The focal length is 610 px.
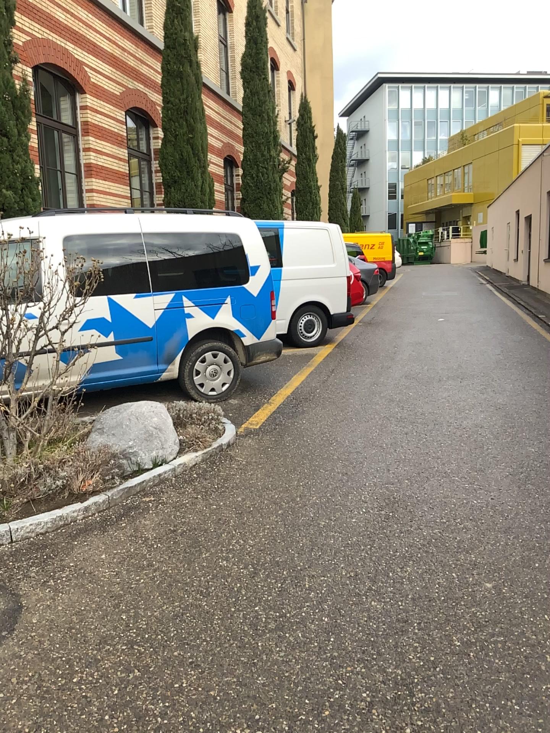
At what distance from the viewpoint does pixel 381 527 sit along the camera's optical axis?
10.9 ft

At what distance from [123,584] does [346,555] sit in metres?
1.08

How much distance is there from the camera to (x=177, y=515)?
3525 millimetres

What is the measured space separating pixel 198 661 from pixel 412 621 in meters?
0.89

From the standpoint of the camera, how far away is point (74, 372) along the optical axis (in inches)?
161

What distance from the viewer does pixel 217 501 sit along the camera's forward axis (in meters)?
3.72

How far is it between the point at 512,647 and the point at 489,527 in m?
1.00

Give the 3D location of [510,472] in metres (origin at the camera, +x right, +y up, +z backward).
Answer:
(1.55, -0.75, -4.00)

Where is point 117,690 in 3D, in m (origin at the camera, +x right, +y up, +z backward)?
(-0.55, -1.17, -2.14)

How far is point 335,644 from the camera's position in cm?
238

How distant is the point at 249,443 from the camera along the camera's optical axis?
4.70 meters

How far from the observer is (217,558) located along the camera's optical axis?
303 cm

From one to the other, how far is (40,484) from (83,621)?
47.1 inches

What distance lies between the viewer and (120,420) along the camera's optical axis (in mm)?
4133

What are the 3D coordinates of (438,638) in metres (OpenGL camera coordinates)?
(0.65, -1.10, -2.40)

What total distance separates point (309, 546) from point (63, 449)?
170 centimetres

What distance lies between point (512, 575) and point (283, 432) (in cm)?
236

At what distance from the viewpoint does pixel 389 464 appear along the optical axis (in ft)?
13.8
